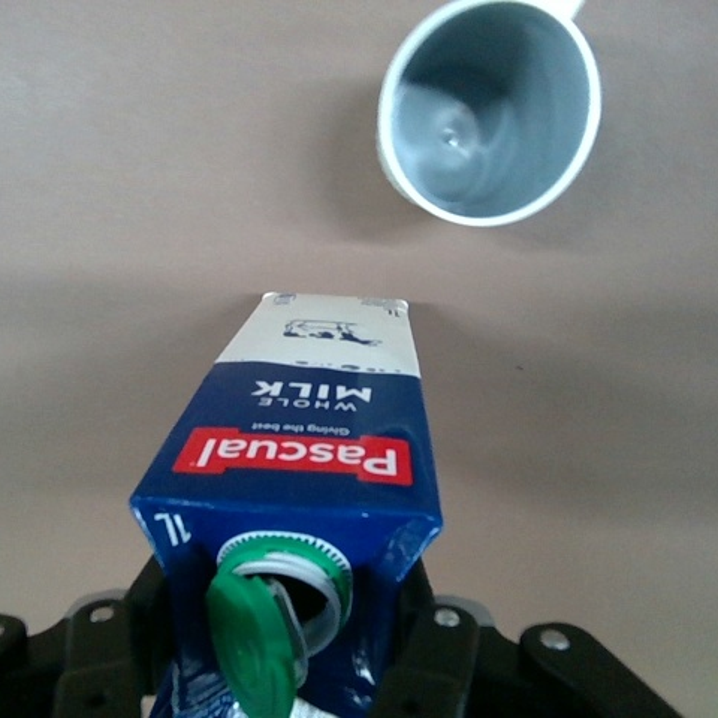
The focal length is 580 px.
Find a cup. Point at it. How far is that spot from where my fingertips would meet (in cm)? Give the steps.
Where the fingertips would meet: pixel (289, 584), depth ≈ 16.4 cm
Cup: pixel (489, 103), depth ≈ 30.2 cm
Forward = object depth - fingertip depth = 30.2 - 16.4 = 13.8 cm
Right of the fingertips ≈ 9.6 cm
Down from the fingertips ≈ -19.9 cm
Distance = √(forward² + right² + down²) = √(13.8² + 9.6² + (-19.9)²) = 26.1 cm
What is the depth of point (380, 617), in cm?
13.4
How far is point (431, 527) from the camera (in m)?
0.125
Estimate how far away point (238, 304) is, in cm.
33.8
